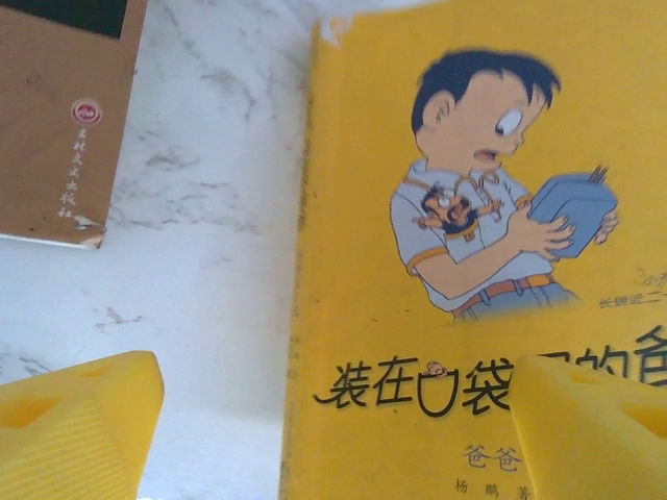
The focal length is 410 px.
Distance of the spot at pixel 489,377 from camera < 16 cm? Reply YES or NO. YES
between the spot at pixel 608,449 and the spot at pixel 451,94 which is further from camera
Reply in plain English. When the spot at pixel 608,449 and the spot at pixel 451,94 are compared by camera distance, the farther is the spot at pixel 451,94.
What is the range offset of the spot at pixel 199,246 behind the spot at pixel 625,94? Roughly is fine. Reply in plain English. The difference in camera distance, the spot at pixel 199,246 minus the spot at pixel 625,94, is 3 cm.
